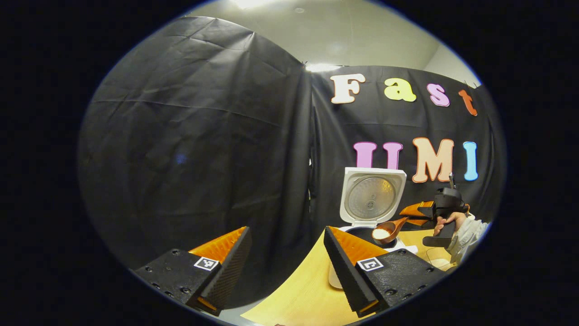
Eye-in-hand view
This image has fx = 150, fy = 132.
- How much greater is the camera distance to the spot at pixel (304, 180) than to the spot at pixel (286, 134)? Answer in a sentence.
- Depth-wise, the spot at pixel (304, 180) exceeds the spot at pixel (286, 134) by 14 centimetres.
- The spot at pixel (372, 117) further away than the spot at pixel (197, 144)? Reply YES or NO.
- YES
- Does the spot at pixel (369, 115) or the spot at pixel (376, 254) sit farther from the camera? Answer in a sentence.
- Between the spot at pixel (369, 115) and the spot at pixel (376, 254), the one lying at greater depth is the spot at pixel (369, 115).
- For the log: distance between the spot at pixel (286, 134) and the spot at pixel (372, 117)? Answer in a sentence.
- The real-world distance between the spot at pixel (286, 134) and the spot at pixel (372, 117) is approximately 57 centimetres.
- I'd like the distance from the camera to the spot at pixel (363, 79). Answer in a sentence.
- In camera coordinates, the spot at pixel (363, 79) has a depth of 79 centimetres.
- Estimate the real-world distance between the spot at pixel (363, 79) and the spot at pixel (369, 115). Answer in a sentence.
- The spot at pixel (363, 79) and the spot at pixel (369, 115) are 35 centimetres apart.
